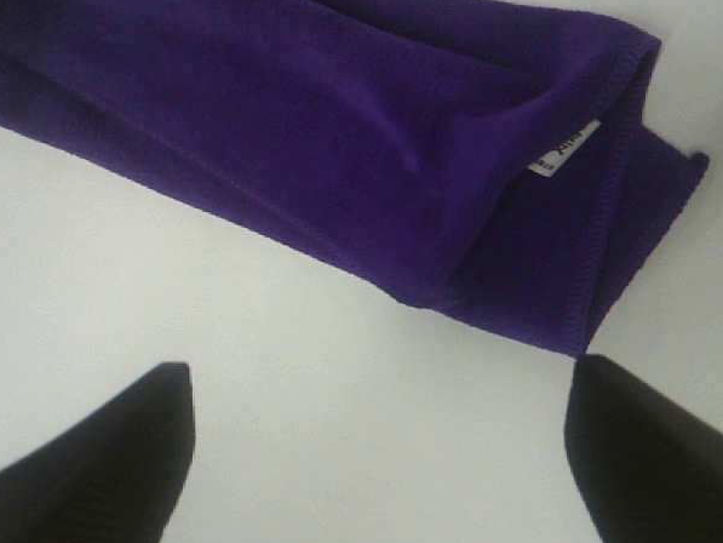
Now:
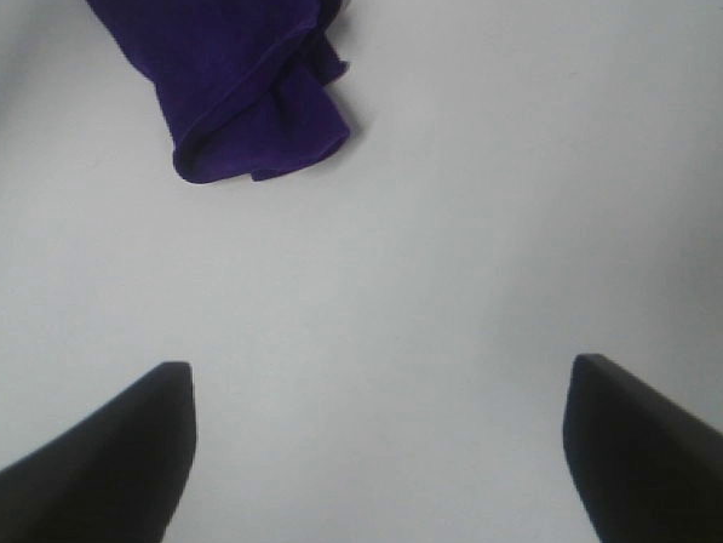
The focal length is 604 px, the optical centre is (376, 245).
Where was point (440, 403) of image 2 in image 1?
[403, 528]
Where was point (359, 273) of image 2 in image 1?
[288, 344]
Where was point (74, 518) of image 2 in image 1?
on the gripper
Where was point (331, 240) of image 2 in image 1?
[247, 295]
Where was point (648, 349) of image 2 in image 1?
hidden
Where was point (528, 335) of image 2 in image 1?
[535, 447]
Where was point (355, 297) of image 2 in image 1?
[283, 378]
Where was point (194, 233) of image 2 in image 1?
[49, 274]
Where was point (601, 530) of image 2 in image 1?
on the gripper
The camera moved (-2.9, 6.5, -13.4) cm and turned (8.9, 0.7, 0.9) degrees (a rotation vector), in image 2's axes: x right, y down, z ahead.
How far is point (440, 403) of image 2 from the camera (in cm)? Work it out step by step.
Same point in image 1: (403, 528)
Lens distortion: small
Without the rotation = (403, 528) rotated by (-8.9, -0.7, -0.9) degrees = (403, 652)
Shift in y = 652 - 403 = 249 px
Pixels from centre = 652 - 245 = 407 px
Depth = (focal length × move down - pixels from centre × move ahead) / shift = (604 × 6.5 - 407 × (-13.4)) / 249 = (3926 - (-5453.8)) / 249 = 9379.8 / 249 = 37.7 cm
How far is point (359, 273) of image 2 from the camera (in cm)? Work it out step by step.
Same point in image 1: (288, 344)
Lens distortion: small
Without the rotation = (288, 344) rotated by (-8.9, -0.7, -0.9) degrees = (279, 445)
Shift in y = 445 - 273 = 172 px
Pixels from centre = 445 - 245 = 200 px
Depth = (focal length × move down - pixels from centre × move ahead) / shift = (604 × 6.5 - 200 × (-13.4)) / 172 = (3926 - (-2680)) / 172 = 6606 / 172 = 38.4 cm
